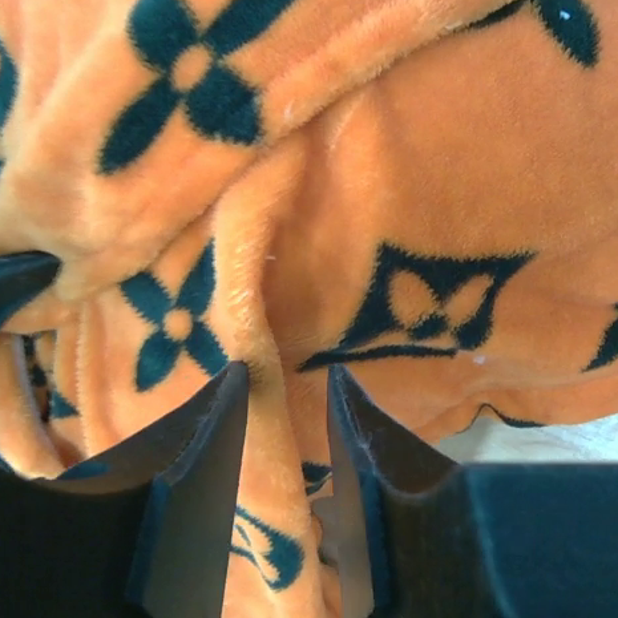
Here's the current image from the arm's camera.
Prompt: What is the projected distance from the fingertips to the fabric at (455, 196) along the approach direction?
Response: ~3.0 centimetres

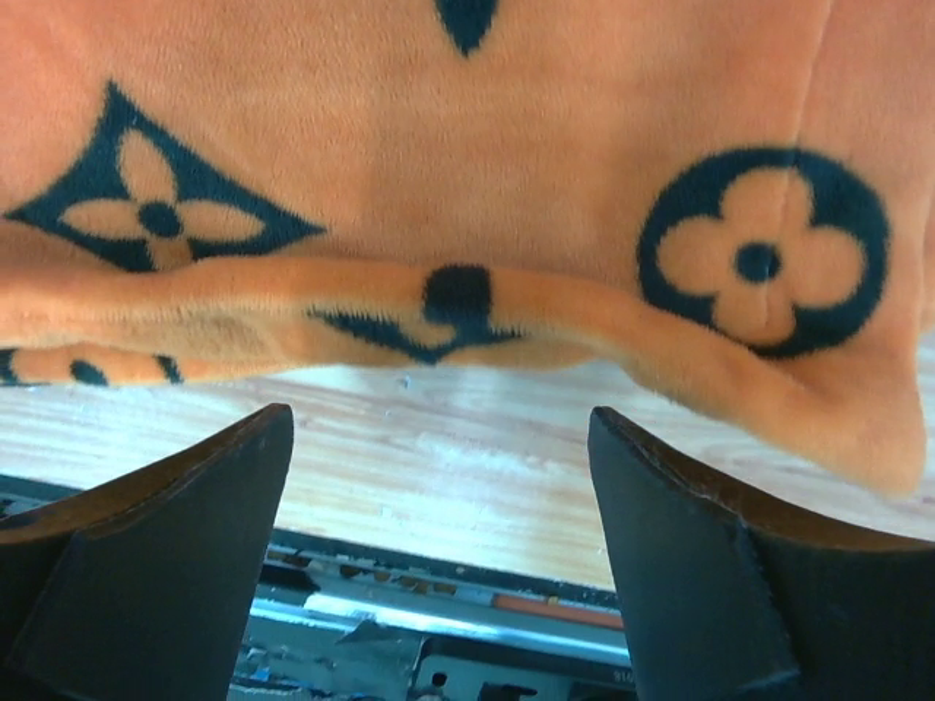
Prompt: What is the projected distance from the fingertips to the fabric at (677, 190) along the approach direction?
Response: ~3.1 centimetres

